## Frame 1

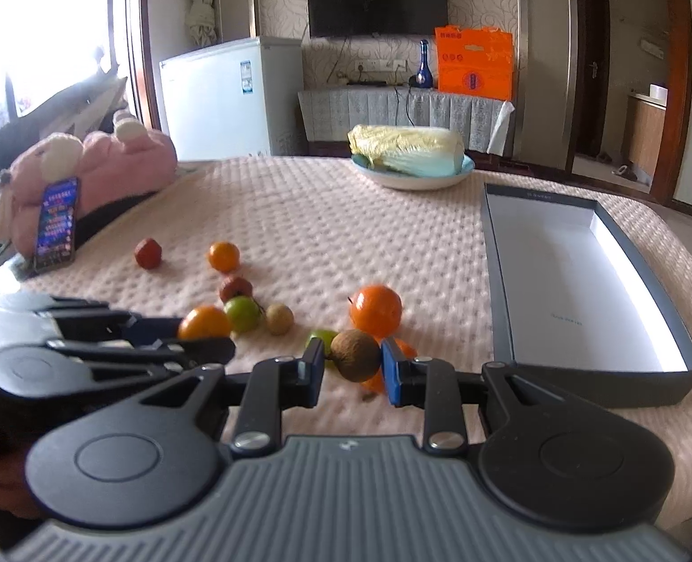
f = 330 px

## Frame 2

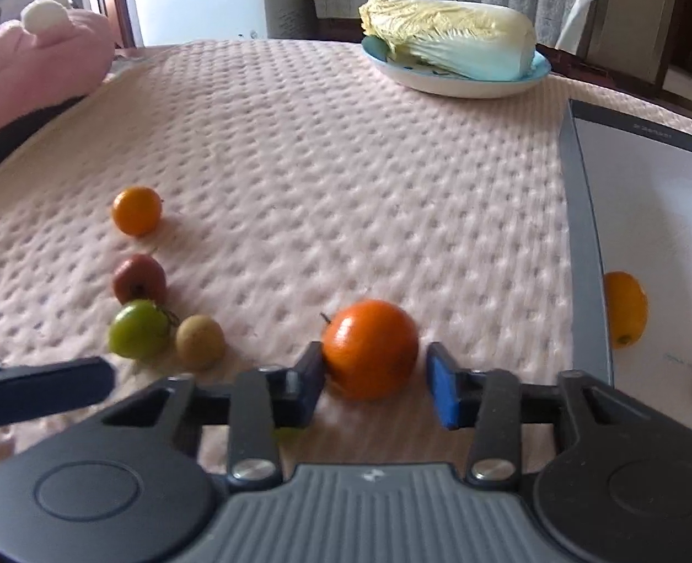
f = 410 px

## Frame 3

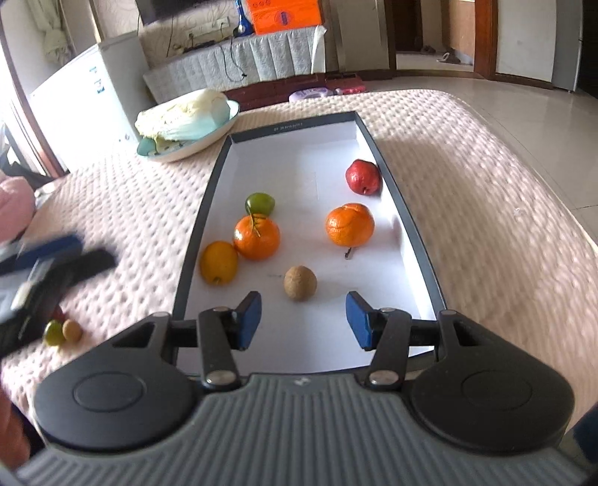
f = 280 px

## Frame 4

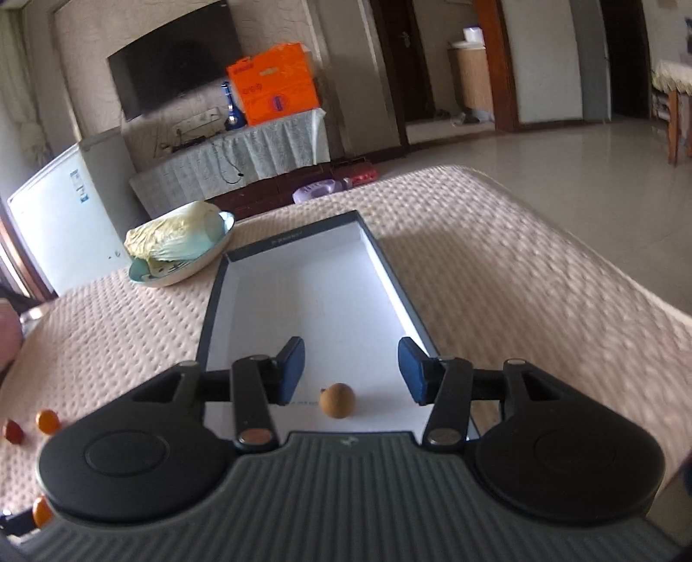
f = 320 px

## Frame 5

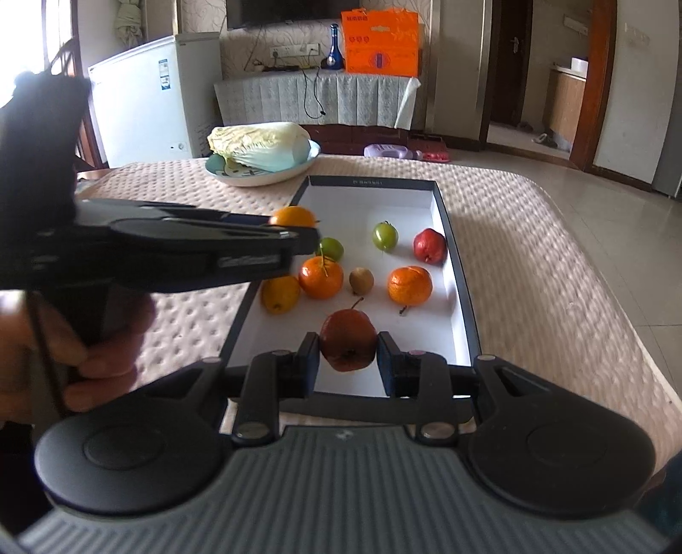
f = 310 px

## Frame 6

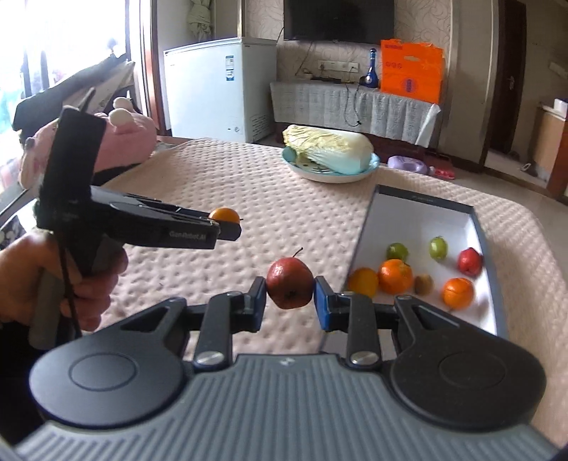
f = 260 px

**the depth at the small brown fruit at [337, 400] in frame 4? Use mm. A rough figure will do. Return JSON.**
{"value_mm": 195}

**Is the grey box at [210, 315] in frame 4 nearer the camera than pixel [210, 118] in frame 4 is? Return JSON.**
{"value": true}

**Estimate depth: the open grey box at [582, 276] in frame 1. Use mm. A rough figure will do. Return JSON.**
{"value_mm": 285}

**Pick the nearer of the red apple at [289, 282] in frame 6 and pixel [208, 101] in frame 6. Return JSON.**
{"value": "red apple at [289, 282] in frame 6"}

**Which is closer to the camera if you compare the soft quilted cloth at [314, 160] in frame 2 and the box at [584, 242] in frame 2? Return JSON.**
{"value": "box"}

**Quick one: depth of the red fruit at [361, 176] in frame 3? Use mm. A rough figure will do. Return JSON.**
{"value_mm": 255}

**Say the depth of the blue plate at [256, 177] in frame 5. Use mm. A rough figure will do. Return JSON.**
{"value_mm": 444}

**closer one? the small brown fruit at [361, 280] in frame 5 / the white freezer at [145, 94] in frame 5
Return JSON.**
{"value": "small brown fruit"}

